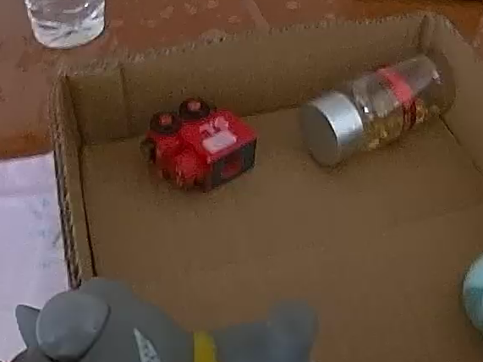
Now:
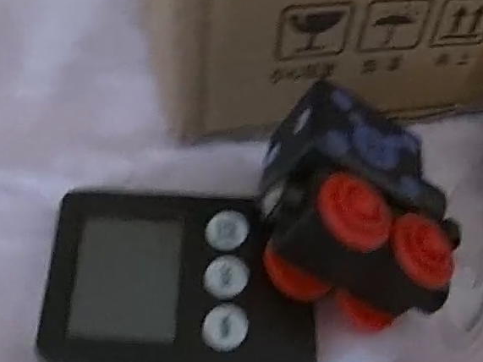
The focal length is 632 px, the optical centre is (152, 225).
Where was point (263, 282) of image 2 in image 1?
out of view
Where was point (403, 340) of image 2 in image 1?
out of view
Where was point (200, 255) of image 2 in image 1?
out of view
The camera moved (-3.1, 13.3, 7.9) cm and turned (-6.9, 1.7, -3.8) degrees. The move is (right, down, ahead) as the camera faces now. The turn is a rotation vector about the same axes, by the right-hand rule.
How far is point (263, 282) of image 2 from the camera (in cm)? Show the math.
In image 1: out of view, so can't triangulate
Depth by eye: about 15.6 cm
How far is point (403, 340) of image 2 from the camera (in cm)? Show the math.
In image 1: out of view, so can't triangulate
Depth by eye: about 15.4 cm
